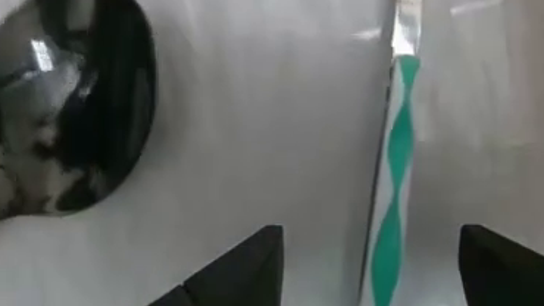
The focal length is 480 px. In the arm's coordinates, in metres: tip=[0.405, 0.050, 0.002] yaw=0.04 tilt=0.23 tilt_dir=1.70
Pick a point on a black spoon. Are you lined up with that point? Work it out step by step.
Black spoon: pixel (44, 80)
Going straight down, the gripper lands at: (368, 237)
Offset right in the picture ≈ -0.066 m
Offset up in the picture ≈ 0.037 m
Picture right, in the arm's axes = (cos(yaw), sin(yaw)) = (cos(0.04), sin(0.04)) = (0.999, 0.040)
Picture up, in the arm's axes = (-sin(yaw), cos(yaw)) = (-0.040, 0.999)
Move = offset right · picture right + offset up · picture up = -0.066 · (0.999, 0.040) + 0.037 · (-0.040, 0.999) = (-0.067, 0.034) m
Goal = tip + move = (0.405, 0.050) + (-0.067, 0.034) = (0.338, 0.084) m
Length of the move = √((-0.067)² + 0.034²) = 0.075 m
Lined up (within 0.02 m)? 0.075 ≥ 0.02, so no
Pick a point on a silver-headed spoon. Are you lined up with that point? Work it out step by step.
Silver-headed spoon: pixel (394, 128)
Going straight down, the gripper lands at: (368, 237)
Offset right in the picture ≈ 0.005 m
Offset up in the picture ≈ 0.026 m
Picture right, in the arm's axes = (cos(yaw), sin(yaw)) = (cos(0.04), sin(0.04)) = (0.999, 0.040)
Picture up, in the arm's axes = (-sin(yaw), cos(yaw)) = (-0.040, 0.999)
Move = offset right · picture right + offset up · picture up = 0.005 · (0.999, 0.040) + 0.026 · (-0.040, 0.999) = (0.004, 0.026) m
Goal = tip + move = (0.405, 0.050) + (0.004, 0.026) = (0.409, 0.076) m
Length of the move = √(0.004² + 0.026²) = 0.026 m
Lined up (within 0.02 m)? 0.026 ≥ 0.02, so no
